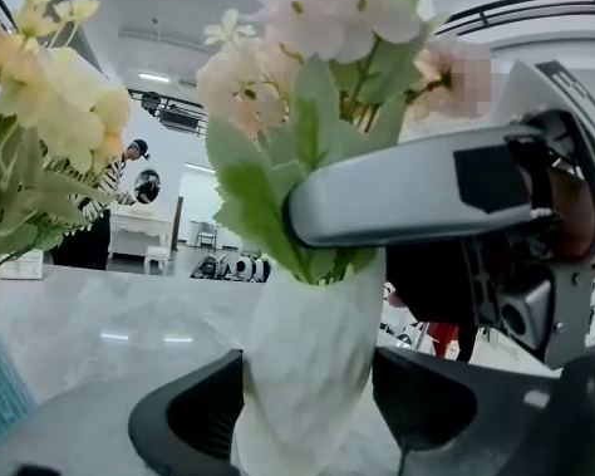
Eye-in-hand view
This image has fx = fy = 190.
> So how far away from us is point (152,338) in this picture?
23.1 cm.
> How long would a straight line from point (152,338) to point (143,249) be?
Straight line: 314.3 cm.
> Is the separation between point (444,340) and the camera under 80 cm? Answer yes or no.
no
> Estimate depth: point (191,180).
About 494.0 cm from the camera.
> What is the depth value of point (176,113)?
That's 399.0 cm.
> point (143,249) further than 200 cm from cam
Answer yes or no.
yes
